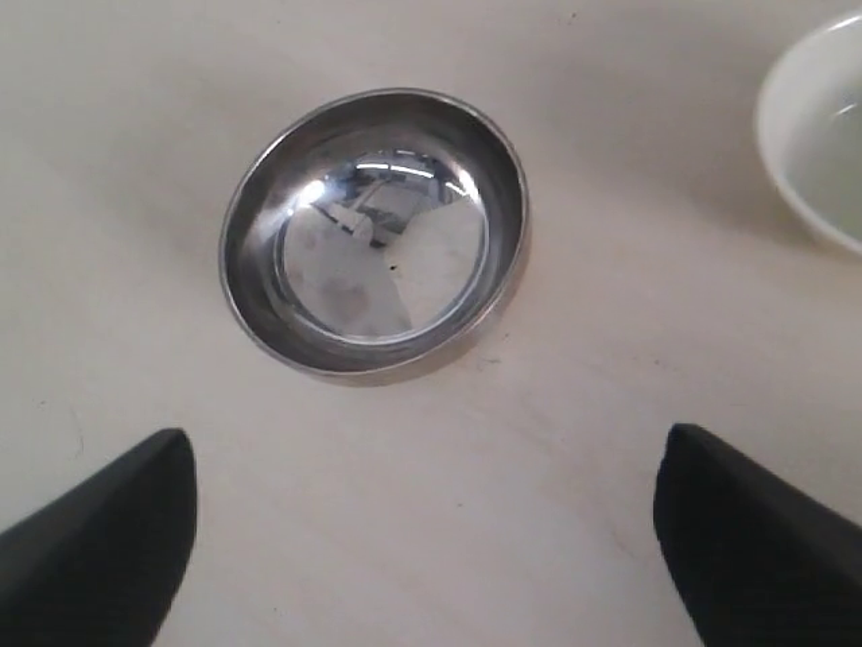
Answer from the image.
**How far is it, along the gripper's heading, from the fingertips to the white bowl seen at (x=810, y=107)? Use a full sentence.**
Counting only the direction the gripper points, the white bowl seen at (x=810, y=107) is ahead of the jaw tips by 0.213 m.

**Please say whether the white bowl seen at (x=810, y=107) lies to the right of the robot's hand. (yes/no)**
Yes.

